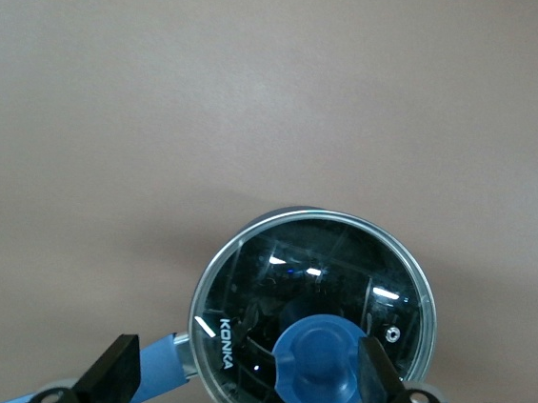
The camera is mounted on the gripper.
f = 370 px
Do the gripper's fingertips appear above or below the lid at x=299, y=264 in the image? Below
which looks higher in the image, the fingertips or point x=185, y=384 The fingertips
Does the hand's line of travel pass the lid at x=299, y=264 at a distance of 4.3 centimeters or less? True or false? True
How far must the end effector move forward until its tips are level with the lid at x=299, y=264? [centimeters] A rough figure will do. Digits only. 9
